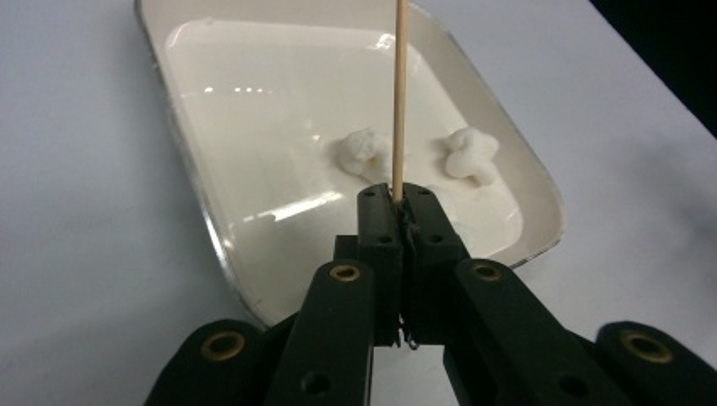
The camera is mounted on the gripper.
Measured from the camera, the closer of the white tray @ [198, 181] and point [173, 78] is the white tray @ [198, 181].
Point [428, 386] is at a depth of 117 millimeters.
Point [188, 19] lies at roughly 143 millimeters from the camera.
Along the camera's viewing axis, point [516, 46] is 274 millimeters out.
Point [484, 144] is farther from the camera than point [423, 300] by 81 millimeters.
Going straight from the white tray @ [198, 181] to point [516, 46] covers 264 millimeters.
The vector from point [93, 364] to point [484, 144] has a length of 153 millimeters.
